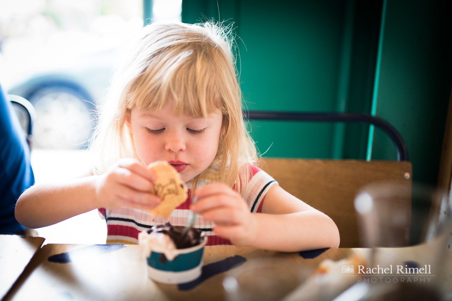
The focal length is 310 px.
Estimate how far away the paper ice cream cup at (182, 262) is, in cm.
49.5
